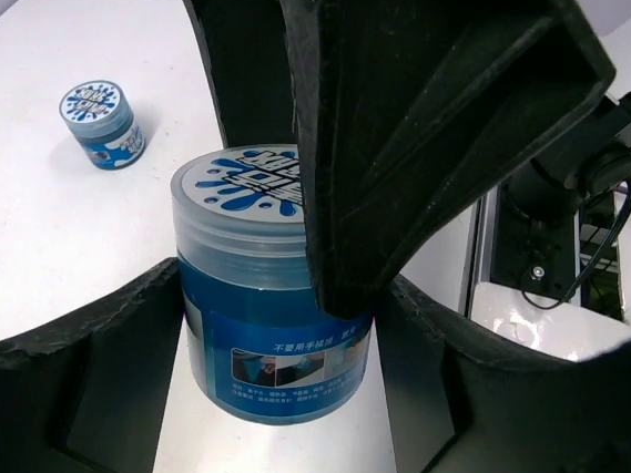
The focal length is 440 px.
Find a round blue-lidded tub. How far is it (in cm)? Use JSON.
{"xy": [273, 360], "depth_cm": 12.1}
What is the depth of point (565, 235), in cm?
40.2
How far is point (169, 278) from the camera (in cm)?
12.9
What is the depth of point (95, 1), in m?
0.647
